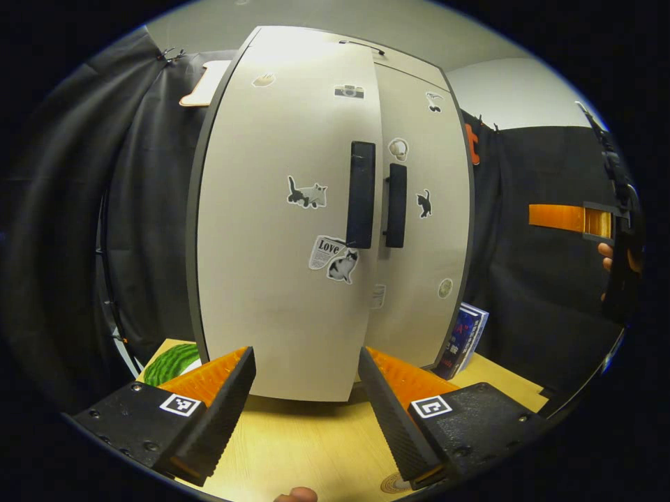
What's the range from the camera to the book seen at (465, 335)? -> It's about 423 mm away.
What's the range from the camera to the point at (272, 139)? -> It's about 225 mm away.
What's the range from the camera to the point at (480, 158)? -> It's about 702 mm away.
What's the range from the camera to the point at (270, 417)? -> It's about 341 mm away.
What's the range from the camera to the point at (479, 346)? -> It's about 703 mm away.
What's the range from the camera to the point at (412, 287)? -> It's about 334 mm away.
